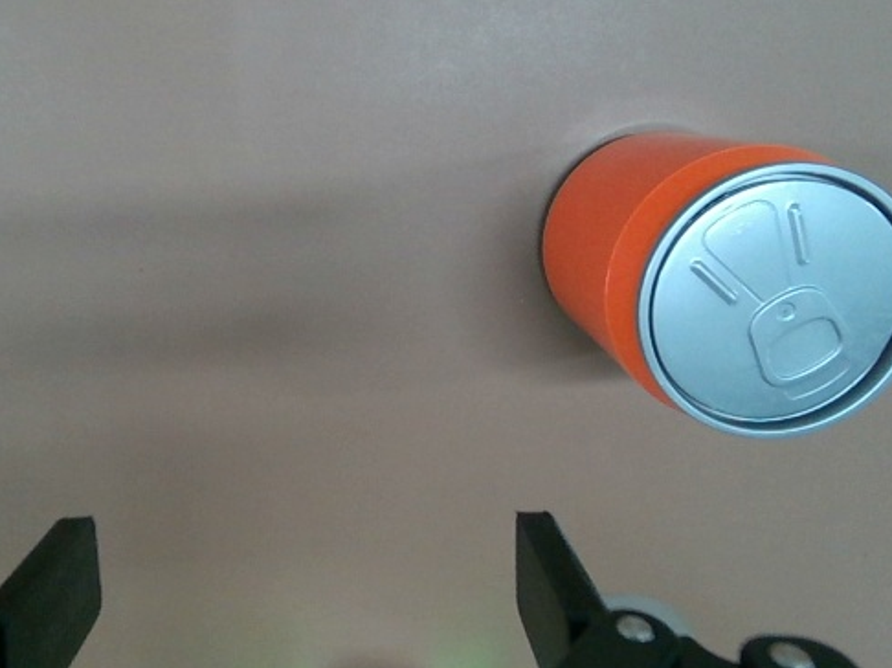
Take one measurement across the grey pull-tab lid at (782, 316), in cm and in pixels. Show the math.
Physical size ≈ 16.2 cm
Opposite edges: (782, 166), (782, 434)
Size in the image = 434 − 166 = 268 px
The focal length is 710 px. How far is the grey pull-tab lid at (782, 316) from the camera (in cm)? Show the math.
Distance from the camera = focal length × physical size / size in the image = 710 × 16.2 / 268 = 42.9 cm
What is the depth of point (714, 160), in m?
0.42
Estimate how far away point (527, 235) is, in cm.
59.8
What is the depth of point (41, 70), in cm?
58.1
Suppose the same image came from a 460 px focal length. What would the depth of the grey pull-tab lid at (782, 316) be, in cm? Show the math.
Distance from the camera = focal length × physical size / size in the image = 460 × 16.2 / 268 = 27.8 cm
